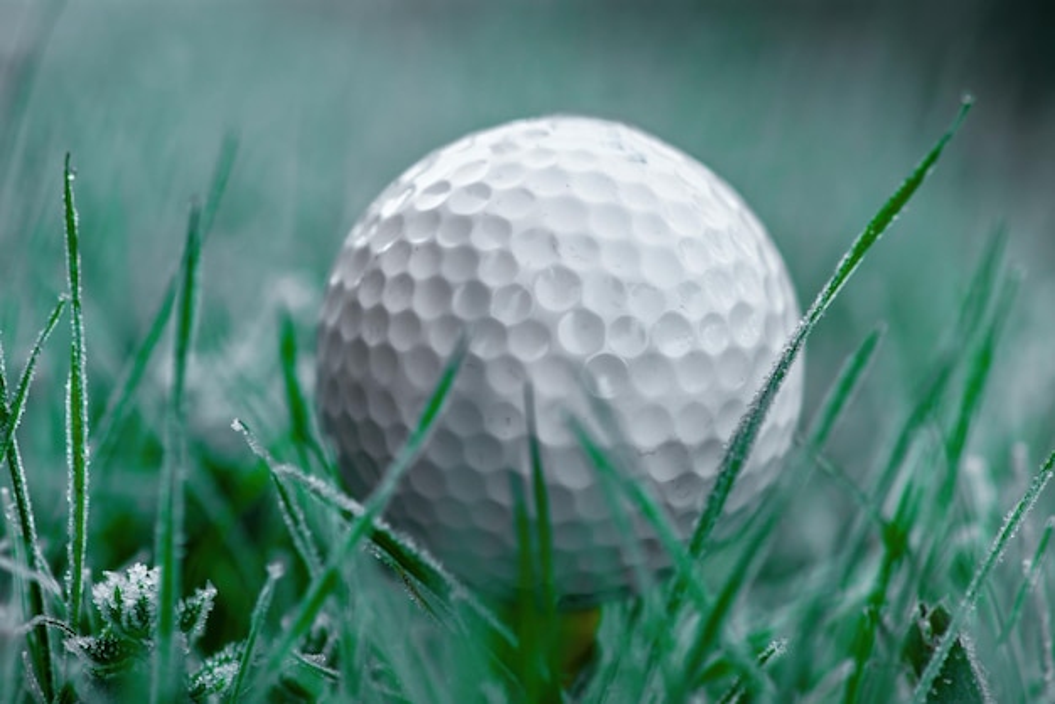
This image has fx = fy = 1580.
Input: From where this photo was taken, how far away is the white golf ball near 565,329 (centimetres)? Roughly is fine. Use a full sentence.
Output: From the lens, the white golf ball near 565,329 is about 14 centimetres away.
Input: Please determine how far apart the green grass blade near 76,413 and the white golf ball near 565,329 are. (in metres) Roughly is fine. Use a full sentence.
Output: The estimated distance from the white golf ball near 565,329 to the green grass blade near 76,413 is 0.04 metres.
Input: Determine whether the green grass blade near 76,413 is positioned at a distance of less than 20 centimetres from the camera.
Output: yes
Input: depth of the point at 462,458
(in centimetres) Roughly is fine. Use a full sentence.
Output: The camera sees the point at 462,458 at a depth of 14 centimetres.
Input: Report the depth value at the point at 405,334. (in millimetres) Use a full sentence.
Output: The depth of the point at 405,334 is 143 millimetres.
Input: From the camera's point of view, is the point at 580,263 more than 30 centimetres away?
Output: no
